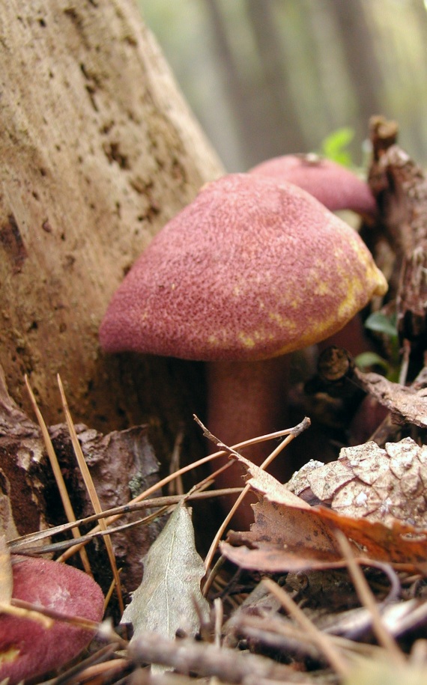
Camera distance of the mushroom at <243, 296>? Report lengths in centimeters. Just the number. 16.3
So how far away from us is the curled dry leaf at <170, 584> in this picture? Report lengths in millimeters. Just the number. 140
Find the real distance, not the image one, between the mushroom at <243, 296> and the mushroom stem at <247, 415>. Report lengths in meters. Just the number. 0.046
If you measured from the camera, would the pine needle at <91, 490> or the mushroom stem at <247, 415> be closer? pine needle
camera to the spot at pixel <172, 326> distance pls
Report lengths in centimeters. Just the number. 16.6
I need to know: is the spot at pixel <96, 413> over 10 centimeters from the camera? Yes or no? yes
